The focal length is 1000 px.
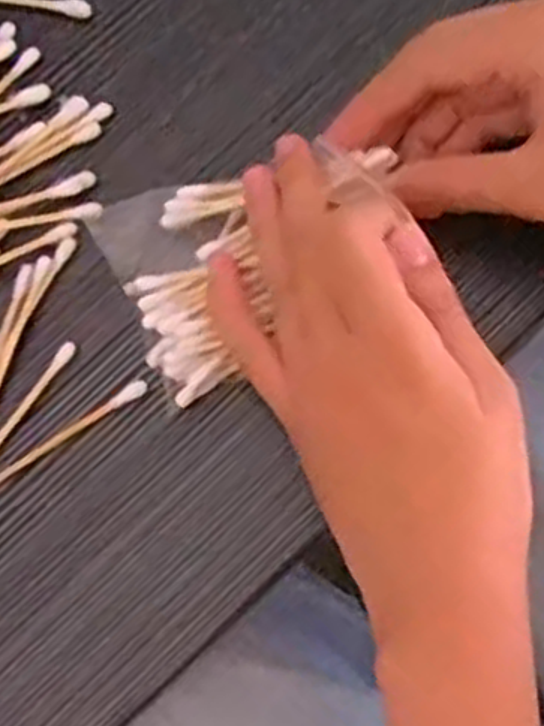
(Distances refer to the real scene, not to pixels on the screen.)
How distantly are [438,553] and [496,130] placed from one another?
0.143 metres

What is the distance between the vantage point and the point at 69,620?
0.343 m

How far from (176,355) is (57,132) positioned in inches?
3.73

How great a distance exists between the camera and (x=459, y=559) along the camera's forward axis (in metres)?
0.282

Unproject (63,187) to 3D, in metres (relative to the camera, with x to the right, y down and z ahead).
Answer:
(-0.070, -0.059, 0.363)

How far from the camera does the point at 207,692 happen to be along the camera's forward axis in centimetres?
34.3

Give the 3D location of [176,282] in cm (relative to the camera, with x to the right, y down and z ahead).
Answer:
(-3.1, -2.6, 34.1)

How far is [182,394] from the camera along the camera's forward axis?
33.8cm

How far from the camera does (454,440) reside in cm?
28.2

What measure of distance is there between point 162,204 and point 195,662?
0.157 m

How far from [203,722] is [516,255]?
0.195 m

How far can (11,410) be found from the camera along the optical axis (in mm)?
350

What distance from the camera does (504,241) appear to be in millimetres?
346

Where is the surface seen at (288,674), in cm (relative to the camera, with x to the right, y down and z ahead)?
(0.6, 11.1, 34.7)

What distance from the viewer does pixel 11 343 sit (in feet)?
1.153

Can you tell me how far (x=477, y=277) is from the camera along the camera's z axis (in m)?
0.348

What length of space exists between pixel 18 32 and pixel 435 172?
0.545 feet
